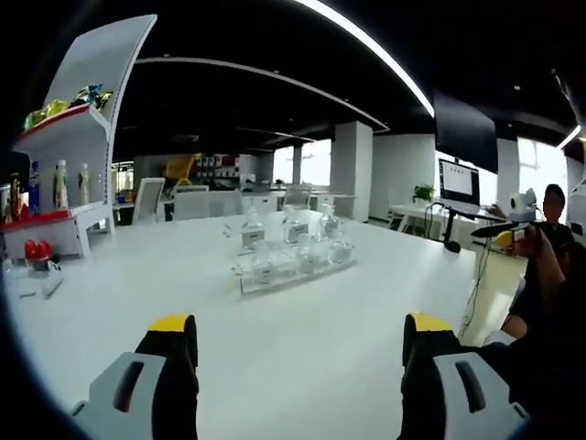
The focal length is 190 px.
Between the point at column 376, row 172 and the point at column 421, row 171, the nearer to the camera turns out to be the point at column 421, row 171.
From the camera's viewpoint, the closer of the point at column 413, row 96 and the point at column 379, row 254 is the point at column 379, row 254.
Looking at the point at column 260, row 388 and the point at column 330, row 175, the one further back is the point at column 330, row 175.
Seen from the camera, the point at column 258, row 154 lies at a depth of 5.94 m.
